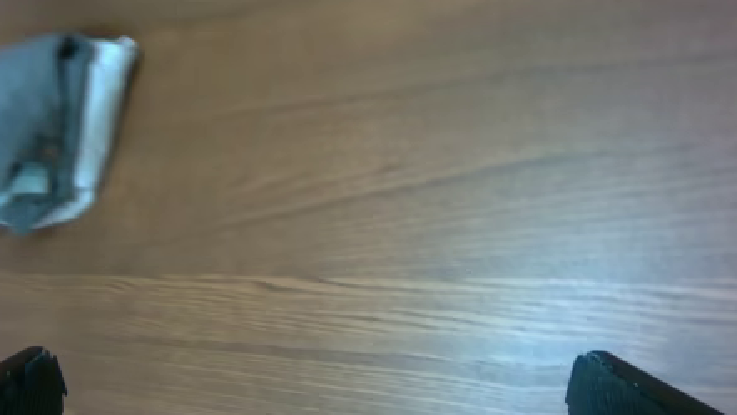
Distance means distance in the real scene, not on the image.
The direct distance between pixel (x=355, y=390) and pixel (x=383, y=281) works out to 107 mm.
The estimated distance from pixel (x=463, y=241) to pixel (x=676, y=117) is 217 mm.
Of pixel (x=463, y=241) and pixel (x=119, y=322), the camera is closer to pixel (x=463, y=241).
